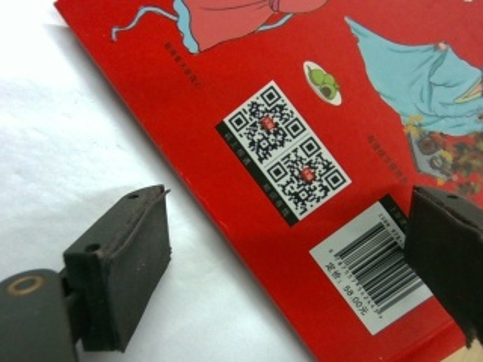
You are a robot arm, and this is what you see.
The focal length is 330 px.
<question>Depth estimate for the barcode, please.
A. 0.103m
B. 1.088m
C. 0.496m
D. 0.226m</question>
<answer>A</answer>
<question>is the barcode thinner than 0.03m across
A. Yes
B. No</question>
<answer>A</answer>
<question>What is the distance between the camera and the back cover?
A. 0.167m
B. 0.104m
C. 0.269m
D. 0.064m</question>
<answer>B</answer>
